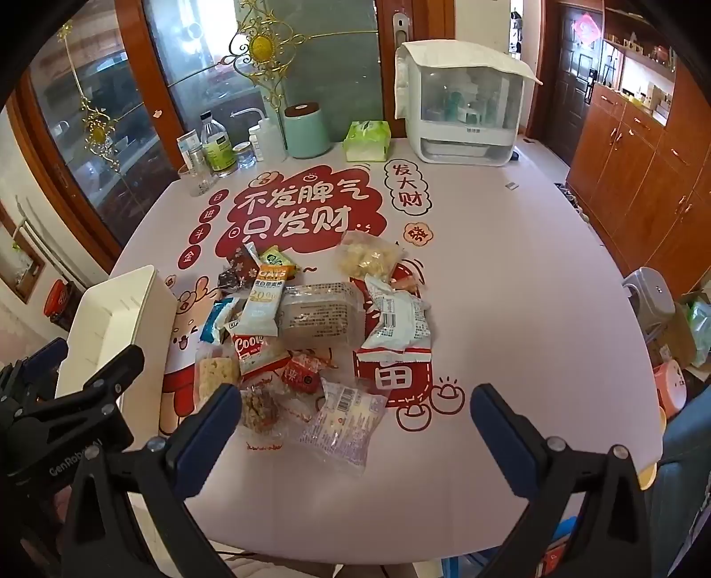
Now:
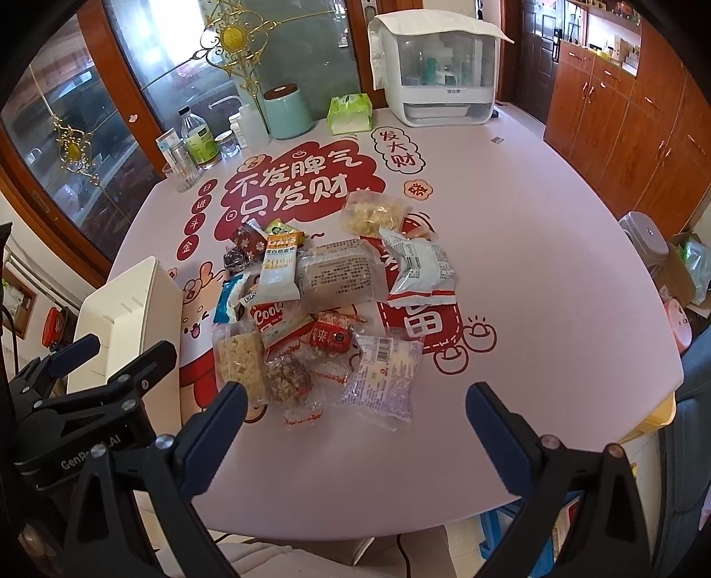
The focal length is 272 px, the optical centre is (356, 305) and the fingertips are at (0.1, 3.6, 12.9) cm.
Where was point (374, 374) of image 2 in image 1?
[332, 422]
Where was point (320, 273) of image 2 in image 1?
[300, 314]
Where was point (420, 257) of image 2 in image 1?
[397, 315]
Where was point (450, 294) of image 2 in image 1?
[425, 352]
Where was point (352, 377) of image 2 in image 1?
[313, 419]
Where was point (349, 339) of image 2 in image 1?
[317, 383]
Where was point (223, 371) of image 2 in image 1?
[201, 389]
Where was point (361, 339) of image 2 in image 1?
[326, 386]
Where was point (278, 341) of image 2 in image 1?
[253, 371]
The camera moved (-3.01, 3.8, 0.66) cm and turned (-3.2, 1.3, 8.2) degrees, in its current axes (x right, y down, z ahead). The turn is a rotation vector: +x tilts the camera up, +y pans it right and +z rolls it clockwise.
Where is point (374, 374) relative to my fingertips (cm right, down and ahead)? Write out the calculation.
In image 1: (332, 422)
Lens distortion: too large to triangulate
Depth: about 24.4 cm
Right of the camera = (x - centre x) * depth / focal length = (374 - 356) * 24.4 / 272 = 1.6 cm
Down from the camera = (y - centre y) * depth / focal length = (374 - 305) * 24.4 / 272 = 6.2 cm
From the fingertips = (right, down, depth) - fingertips = (1.6, 6.2, 24.4) - (0.1, 3.6, 12.9) = (1.5, 2.6, 11.5) cm
Would closing now pinch that exact spot? no
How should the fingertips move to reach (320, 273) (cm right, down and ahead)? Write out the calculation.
In image 1: (300, 314)
Lens distortion: small
Corrected for the turn = (300, 314) rotated by (3.2, -1.3, -8.2) degrees = (294, 307)
Disparity in y = 307 - 273 = 34 px
Pixels from centre = 307 - 305 = 2 px
Depth = (focal length * move down - pixels from centre * move ahead) / disparity = (272 * 3.8 - 2 * 0.66) / 34 = (1033.6 - 1.32) / 34 = 1032.28 / 34 = 30.4 cm
Right of the camera: about -4.1 cm
Down from the camera: about -3.7 cm
From the fingertips = (right, down, depth) - fingertips = (-4.1, -3.7, 30.4) - (0.1, 3.6, 12.9) = (-4.2, -7.3, 17.5) cm
Would closing now pinch that exact spot? no
